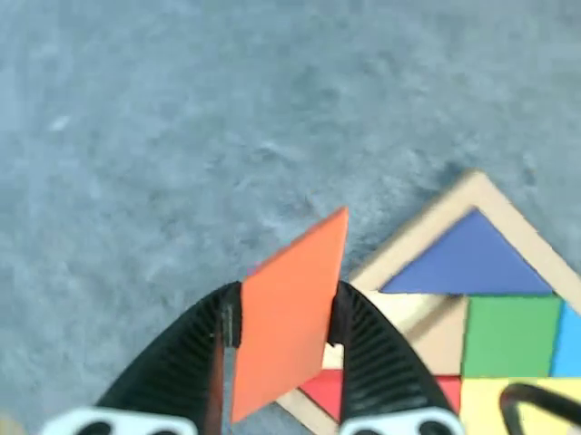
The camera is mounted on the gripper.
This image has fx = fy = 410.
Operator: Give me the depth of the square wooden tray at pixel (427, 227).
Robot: That's 15.3 centimetres.
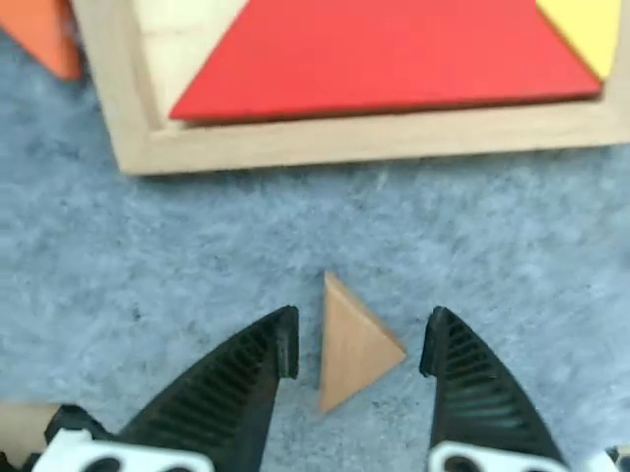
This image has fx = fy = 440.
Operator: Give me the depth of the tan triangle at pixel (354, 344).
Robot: That's 12.9 centimetres.
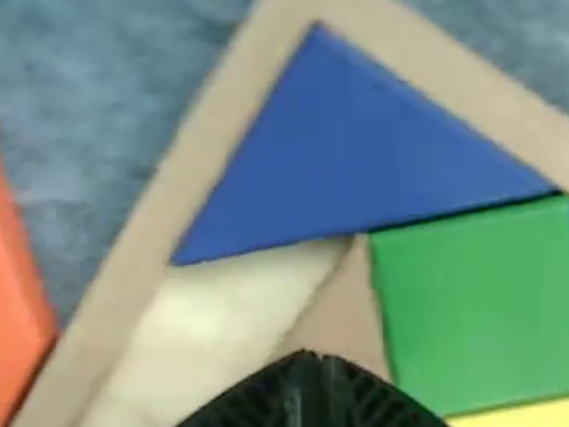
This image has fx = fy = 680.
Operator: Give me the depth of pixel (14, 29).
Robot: That's 12.5 centimetres.
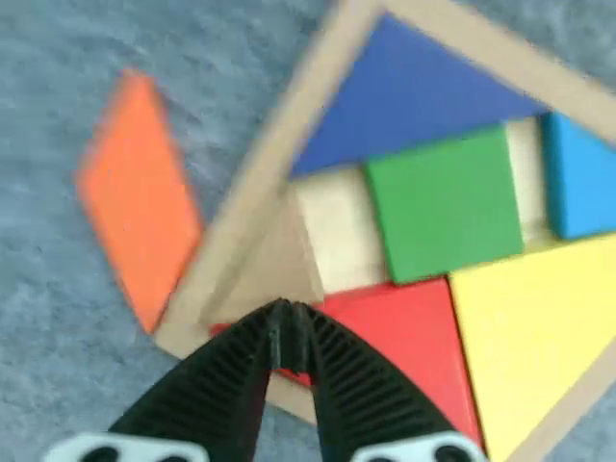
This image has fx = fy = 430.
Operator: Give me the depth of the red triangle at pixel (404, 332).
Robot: That's 12.3 centimetres.
